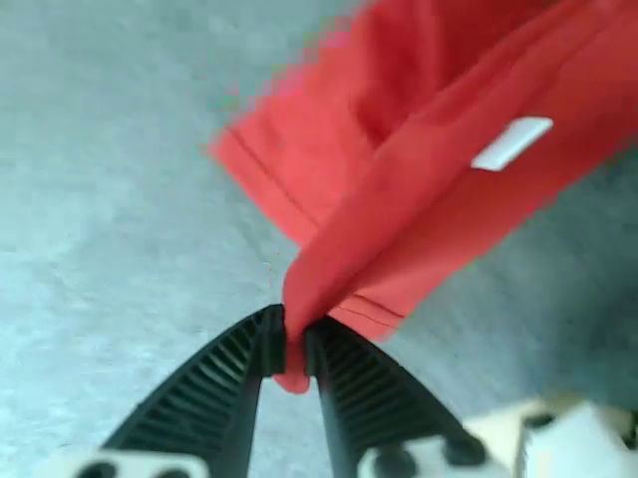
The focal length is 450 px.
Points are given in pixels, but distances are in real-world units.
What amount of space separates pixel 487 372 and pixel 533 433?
0.139 ft

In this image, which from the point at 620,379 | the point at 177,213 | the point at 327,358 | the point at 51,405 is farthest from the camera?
the point at 51,405

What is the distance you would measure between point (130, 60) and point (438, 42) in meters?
0.19

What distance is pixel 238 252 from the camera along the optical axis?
0.28 metres

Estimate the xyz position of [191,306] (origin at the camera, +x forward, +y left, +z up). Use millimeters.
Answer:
(296, 83, -43)

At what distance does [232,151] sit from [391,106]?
0.10 metres

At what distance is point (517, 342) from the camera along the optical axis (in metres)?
0.24

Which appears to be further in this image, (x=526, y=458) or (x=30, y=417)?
(x=30, y=417)

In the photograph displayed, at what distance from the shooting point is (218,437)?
0.271ft

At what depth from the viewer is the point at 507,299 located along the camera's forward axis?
0.24m

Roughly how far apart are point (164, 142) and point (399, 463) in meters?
0.26

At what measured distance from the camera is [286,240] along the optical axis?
272 millimetres

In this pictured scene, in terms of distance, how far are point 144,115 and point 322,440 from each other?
0.774 feet

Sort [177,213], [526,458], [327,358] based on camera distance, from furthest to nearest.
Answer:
[177,213], [526,458], [327,358]

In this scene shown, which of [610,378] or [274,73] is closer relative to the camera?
[610,378]

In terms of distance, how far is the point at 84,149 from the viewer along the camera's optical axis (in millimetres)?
307

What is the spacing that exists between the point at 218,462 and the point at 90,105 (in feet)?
0.96

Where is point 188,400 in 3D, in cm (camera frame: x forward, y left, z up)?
(9.2, 2.6, -3.3)

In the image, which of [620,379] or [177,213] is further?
[177,213]

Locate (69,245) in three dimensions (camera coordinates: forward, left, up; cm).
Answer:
(31.9, 17.5, -0.4)

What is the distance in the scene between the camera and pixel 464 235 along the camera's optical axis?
0.23 m

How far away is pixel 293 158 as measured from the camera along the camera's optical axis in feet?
0.82

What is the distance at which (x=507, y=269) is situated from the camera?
9.42 inches
